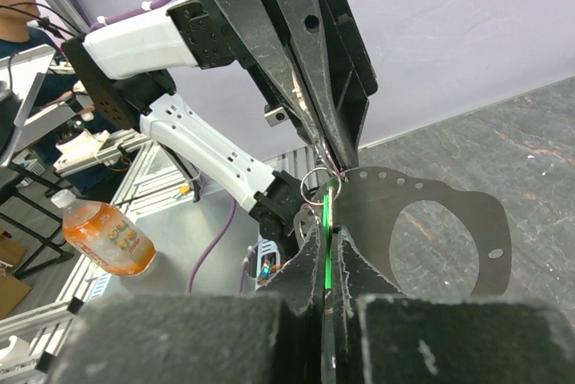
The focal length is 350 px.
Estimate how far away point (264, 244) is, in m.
0.642
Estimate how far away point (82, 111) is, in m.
0.681
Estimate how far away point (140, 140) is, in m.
1.179
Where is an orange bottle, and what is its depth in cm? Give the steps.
Location: (101, 232)
Endpoints: (53, 196), (147, 266)
Apparent size = sqrt((147 - 53)^2 + (266 - 196)^2) = 117 px
Real size ≈ 20.2 cm
Distance = focal length * real size / apparent size = 350 * 20.2 / 117 = 60.4 cm
